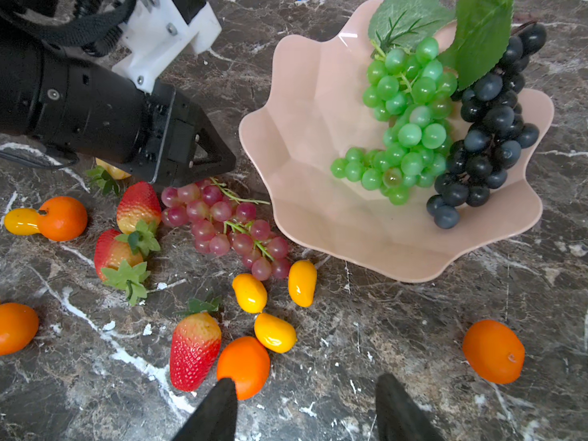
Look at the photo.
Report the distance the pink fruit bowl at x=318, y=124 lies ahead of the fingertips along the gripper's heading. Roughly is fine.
~24 cm
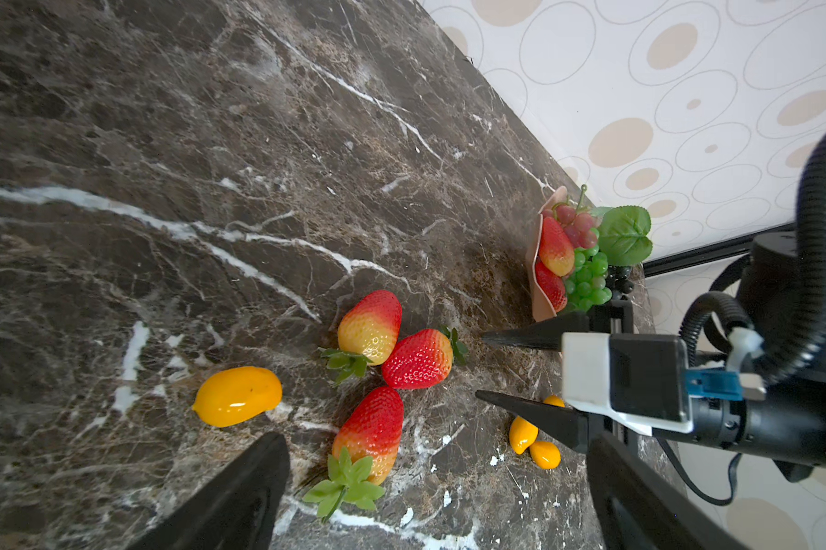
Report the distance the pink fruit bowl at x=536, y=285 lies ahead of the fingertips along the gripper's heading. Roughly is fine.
~22 cm
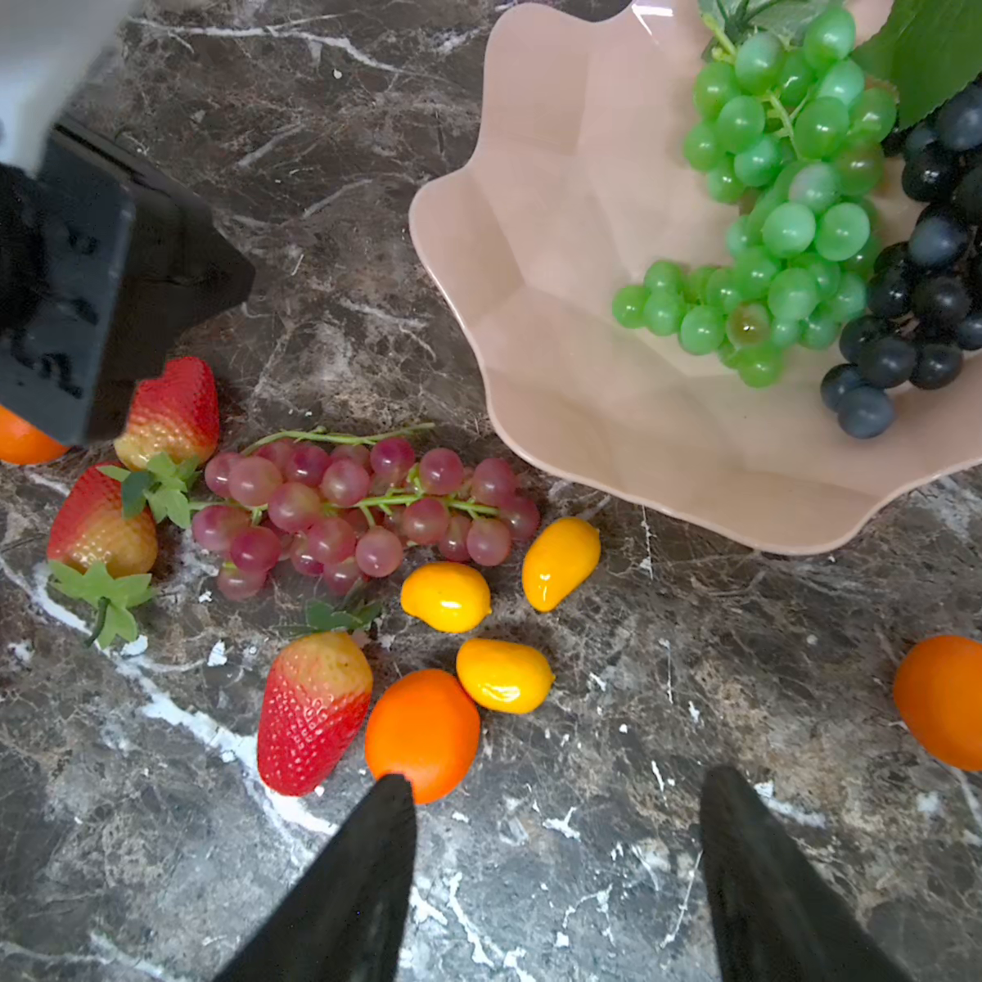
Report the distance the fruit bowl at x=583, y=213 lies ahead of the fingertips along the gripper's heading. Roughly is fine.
~23 cm
